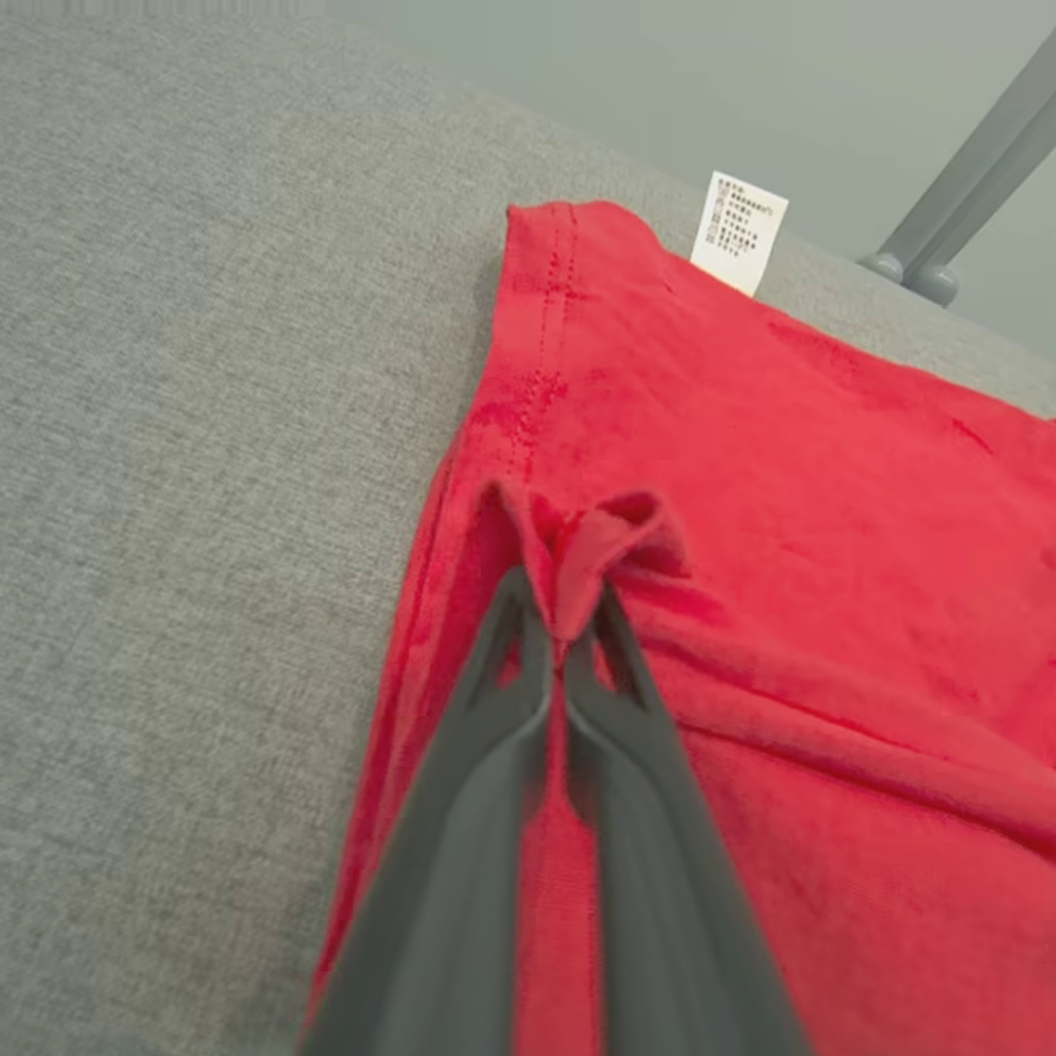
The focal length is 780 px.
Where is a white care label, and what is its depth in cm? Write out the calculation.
Position in the image: (742, 210)
Edges: (719, 278), (751, 186)
Span in pixels = √((751 - 719)² + (278 - 186)²) = 97 px
Actual span ≈ 2.9 cm
Depth = focal length × actual span / span in pixels = 780 × 2.9 / 97 = 23.3 cm
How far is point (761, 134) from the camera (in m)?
0.544
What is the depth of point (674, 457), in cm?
18.7
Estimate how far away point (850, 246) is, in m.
0.597
